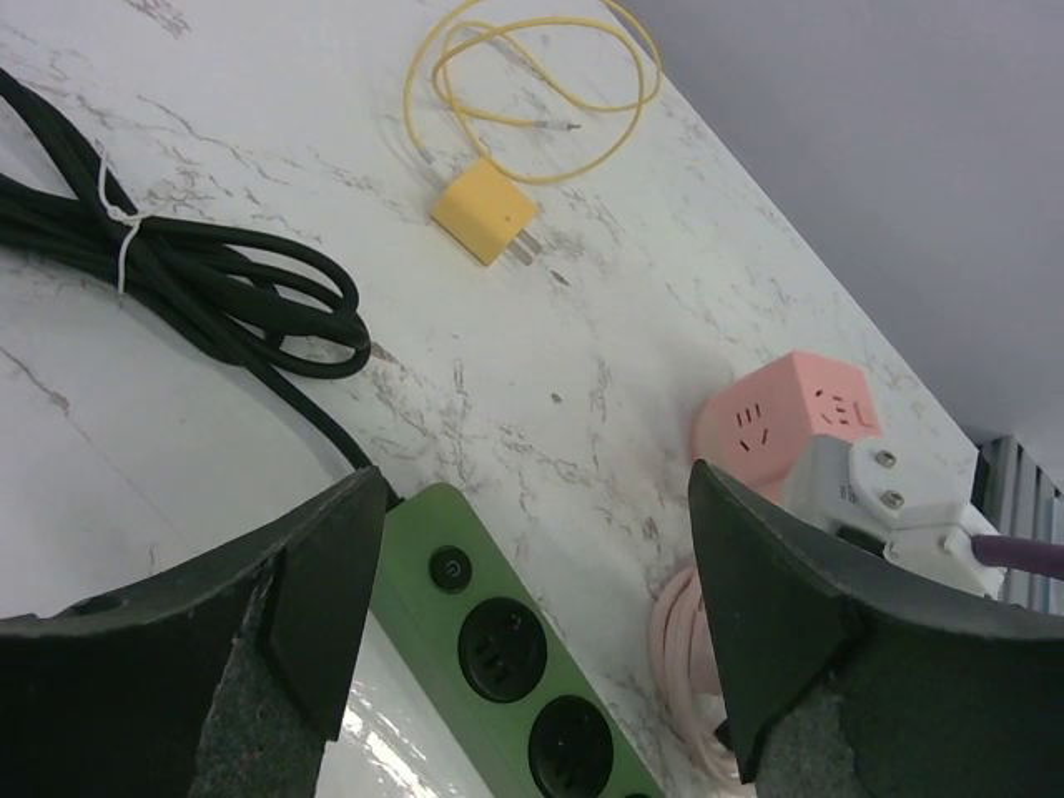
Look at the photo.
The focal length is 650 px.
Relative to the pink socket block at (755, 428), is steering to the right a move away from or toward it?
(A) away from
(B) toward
(B)
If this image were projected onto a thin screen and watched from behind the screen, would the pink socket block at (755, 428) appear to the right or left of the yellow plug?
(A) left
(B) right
(A)
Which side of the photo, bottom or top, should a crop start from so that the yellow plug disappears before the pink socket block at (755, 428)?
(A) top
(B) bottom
(A)
